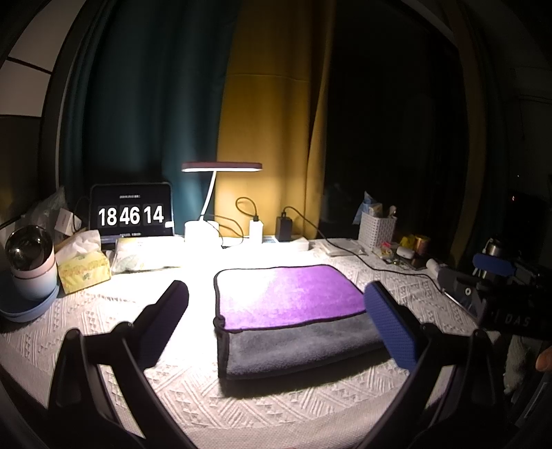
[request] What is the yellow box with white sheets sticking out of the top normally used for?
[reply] Holding and dispensing tissues
[request] How far does the point at [290, 311] lie from the point of view of this shot? Round it.
[reply] 35 cm or so.
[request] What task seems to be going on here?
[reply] A gripper seems to be folding or unfolding a cloth on a table.
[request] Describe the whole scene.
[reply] A table with a white patterned cover stands in front of dark teal and yellow curtains, with a lit lamp and a screen showing the time at the back. A partly folded purple and grey cloth lies in the middle, between gripper jaws at the front. Bowls and a tissue box sit on the left, and a white basket and small items are on the right.
[request] How much farther away does the clock tablet at [131, 214] sit than the lit desk lamp at [222, 167]? Round it.
[reply] Approximately 10 cm.
